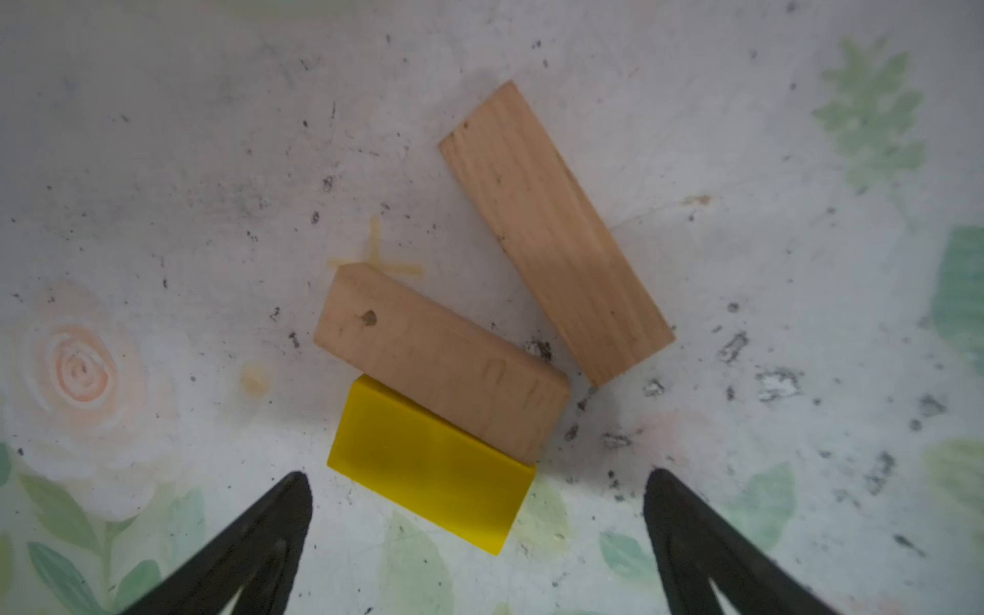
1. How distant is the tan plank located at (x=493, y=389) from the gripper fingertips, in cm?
about 2.7 centimetres
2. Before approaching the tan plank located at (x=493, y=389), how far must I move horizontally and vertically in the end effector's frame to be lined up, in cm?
right 0.5 centimetres, up 2.0 centimetres
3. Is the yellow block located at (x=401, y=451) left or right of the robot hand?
left
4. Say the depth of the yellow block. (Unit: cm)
about 10.7 centimetres
